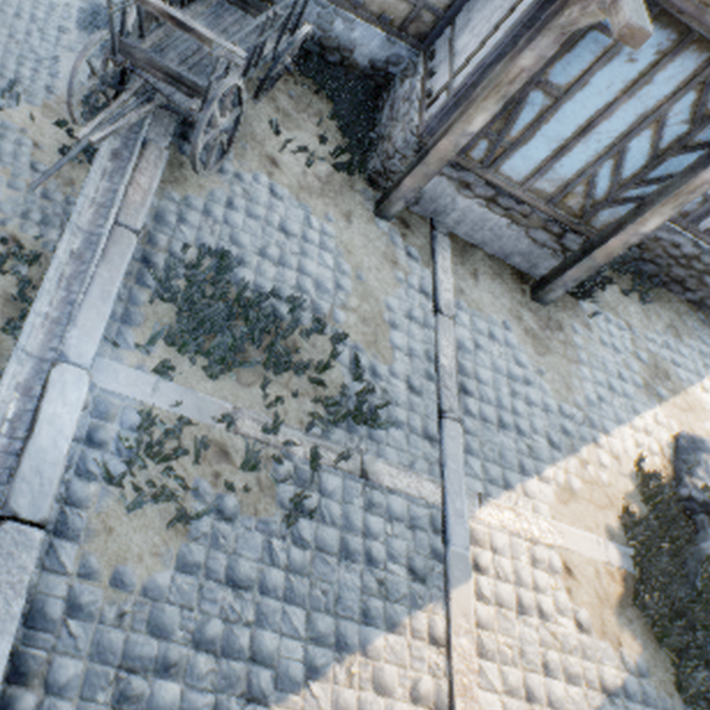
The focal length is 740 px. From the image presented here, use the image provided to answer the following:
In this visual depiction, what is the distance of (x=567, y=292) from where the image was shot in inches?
438

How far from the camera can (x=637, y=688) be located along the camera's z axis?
8.33 metres

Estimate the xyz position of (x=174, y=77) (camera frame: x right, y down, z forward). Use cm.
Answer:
(-205, -316, 782)

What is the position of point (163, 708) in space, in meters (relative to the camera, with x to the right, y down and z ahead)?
(-1.42, 2.48, 5.69)

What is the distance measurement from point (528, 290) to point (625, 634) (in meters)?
4.35

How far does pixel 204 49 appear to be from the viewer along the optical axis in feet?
27.5

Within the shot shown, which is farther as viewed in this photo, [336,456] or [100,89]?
[100,89]

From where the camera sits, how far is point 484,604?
774cm

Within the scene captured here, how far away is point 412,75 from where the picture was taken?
33.2 feet

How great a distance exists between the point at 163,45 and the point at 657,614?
8350mm

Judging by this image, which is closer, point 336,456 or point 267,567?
point 267,567

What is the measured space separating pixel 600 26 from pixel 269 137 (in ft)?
13.5

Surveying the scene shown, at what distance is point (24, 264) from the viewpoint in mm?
8325

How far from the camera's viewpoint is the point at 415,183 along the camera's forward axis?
30.1 ft

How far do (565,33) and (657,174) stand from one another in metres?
2.71

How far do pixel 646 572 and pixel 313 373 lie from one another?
436 cm

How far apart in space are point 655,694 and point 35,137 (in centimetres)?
991

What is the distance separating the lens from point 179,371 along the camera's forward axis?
6.99 meters

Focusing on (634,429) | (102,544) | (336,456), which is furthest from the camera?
(634,429)

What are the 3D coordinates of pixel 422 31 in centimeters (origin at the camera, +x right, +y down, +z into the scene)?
(96, -473, 1026)

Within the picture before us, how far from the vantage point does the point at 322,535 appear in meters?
7.08

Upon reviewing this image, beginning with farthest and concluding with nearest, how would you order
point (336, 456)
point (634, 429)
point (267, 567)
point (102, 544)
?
point (634, 429) → point (336, 456) → point (267, 567) → point (102, 544)

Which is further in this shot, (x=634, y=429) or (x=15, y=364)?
(x=634, y=429)
